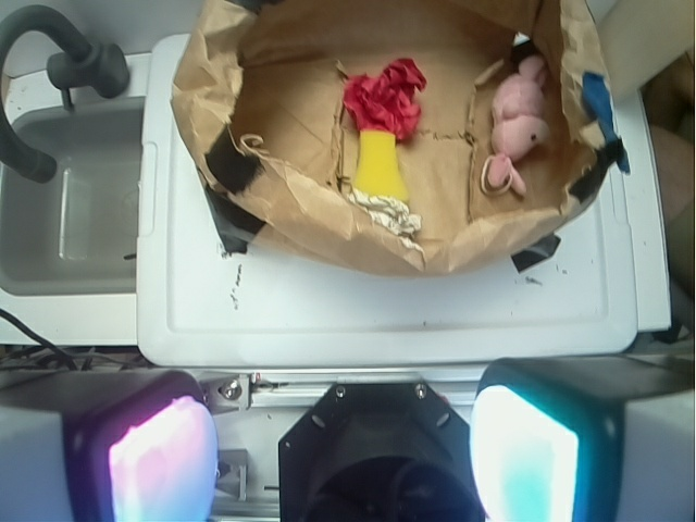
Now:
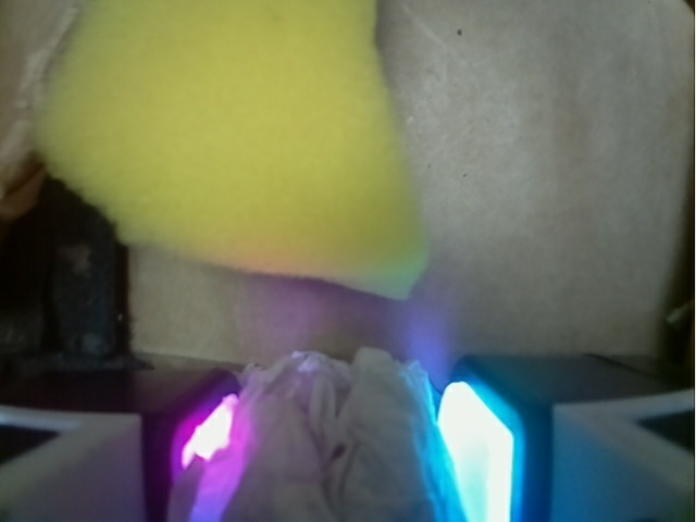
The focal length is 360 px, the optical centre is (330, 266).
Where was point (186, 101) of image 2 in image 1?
[376, 179]
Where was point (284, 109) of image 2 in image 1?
[388, 179]
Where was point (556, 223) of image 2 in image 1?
[437, 200]
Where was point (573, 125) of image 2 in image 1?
[437, 180]
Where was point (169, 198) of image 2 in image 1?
[374, 191]
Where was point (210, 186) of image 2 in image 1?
[379, 189]
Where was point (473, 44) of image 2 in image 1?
[414, 166]
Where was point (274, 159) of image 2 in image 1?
[388, 186]
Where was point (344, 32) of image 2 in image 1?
[395, 169]
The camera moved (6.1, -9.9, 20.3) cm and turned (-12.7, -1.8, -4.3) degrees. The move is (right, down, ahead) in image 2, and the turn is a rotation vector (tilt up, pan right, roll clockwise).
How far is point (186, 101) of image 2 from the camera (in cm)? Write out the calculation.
In image 1: (376, 179)
Lens distortion: small
Without the rotation = (376, 179) rotated by (12.7, 1.8, 4.3) degrees = (402, 92)
Disparity in x = 402 - 186 = 216 px
Pixels from centre = 402 - 330 = 72 px
Depth = (focal length × move right - pixels from centre × move ahead) / disparity = (360 × 6.1 - 72 × 20.3) / 216 = (2196 - 1461.6) / 216 = 734.4 / 216 = 3.4 cm
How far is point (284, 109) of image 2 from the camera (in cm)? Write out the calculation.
In image 1: (388, 179)
Lens distortion: small
Without the rotation = (388, 179) rotated by (12.7, 1.8, 4.3) degrees = (415, 93)
Disparity in x = 415 - 284 = 131 px
Pixels from centre = 415 - 330 = 85 px
Depth = (focal length × move right - pixels from centre × move ahead) / disparity = (360 × 6.1 - 85 × 20.3) / 131 = (2196 - 1725.5) / 131 = 470.5 / 131 = 3.6 cm
